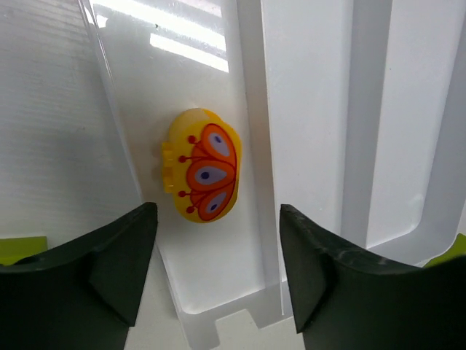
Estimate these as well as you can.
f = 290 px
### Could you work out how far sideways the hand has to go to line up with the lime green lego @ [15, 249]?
Left 12.0 cm.

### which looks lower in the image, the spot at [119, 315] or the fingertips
The spot at [119, 315].

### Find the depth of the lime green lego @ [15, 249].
Around 16.7 cm.

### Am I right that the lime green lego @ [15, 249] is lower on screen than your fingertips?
Yes.

